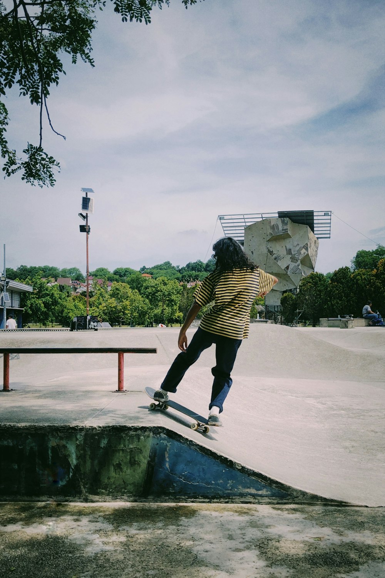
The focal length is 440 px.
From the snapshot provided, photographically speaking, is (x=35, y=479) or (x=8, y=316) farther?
(x=8, y=316)

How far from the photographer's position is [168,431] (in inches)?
125

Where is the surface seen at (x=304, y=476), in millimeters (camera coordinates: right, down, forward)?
(884, 1481, 3441)

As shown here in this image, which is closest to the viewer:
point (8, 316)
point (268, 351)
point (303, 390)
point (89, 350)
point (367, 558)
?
point (367, 558)

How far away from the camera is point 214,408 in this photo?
375 cm

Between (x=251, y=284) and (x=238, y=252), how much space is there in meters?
0.30

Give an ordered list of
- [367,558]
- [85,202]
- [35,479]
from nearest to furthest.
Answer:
[367,558] → [35,479] → [85,202]

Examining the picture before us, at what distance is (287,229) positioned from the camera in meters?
62.3

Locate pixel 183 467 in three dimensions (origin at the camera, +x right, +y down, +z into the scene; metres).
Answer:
(-0.06, 1.28, 3.12)

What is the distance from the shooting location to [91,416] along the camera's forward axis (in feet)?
11.5

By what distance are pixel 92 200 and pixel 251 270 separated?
31.4 meters

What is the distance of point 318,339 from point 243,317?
1084 cm

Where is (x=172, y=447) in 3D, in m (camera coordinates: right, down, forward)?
(-0.15, 1.15, 3.15)

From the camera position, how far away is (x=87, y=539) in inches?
96.2

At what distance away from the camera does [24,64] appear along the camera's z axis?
19.5 ft

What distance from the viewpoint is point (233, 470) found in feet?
10.2

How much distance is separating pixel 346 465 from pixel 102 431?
7.86 ft

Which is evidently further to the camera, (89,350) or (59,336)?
(59,336)

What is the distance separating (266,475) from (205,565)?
107cm

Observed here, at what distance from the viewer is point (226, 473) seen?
123 inches

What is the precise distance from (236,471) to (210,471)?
185 millimetres

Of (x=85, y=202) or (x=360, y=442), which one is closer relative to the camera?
(x=360, y=442)

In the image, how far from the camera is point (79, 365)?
11.8 metres
